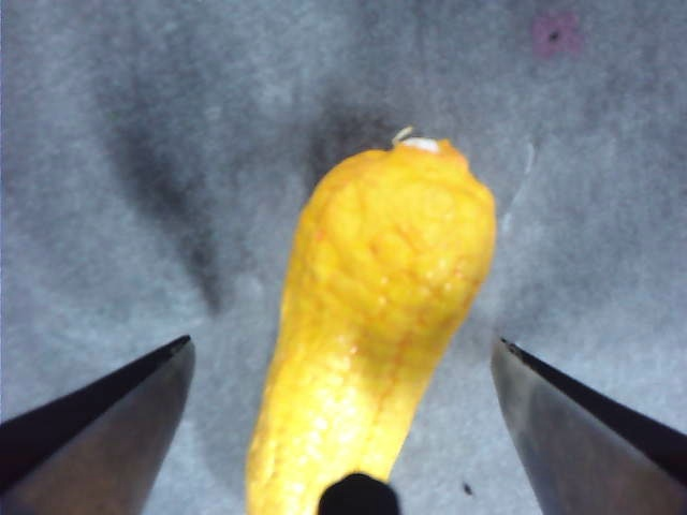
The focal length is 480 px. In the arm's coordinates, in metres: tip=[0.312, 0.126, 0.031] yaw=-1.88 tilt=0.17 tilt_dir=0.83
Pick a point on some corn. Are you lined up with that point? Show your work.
Corn: at (376, 323)
Where the gripper would land: (356, 372)
Error right in the picture: about 0.006 m
Error up in the picture: about 0.023 m
Picture right, in the arm's axes = (cos(yaw), sin(yaw)) = (cos(-1.88), sin(-1.88)) = (-0.304, -0.953)
Picture up, in the arm's axes = (-sin(yaw), cos(yaw)) = (0.953, -0.304)
Move = error right * picture right + error up * picture up = 0.006 * (-0.304, -0.953) + 0.023 * (0.953, -0.304) = (0.020, -0.013) m
New position = tip + move = (0.312, 0.126) + (0.020, -0.013) = (0.332, 0.113) m
Length of the move = sqrt(0.020^2 + (-0.013)^2) = 0.024 m
Lined up (within 0.02 m)? 0.024 >= 0.02, so no
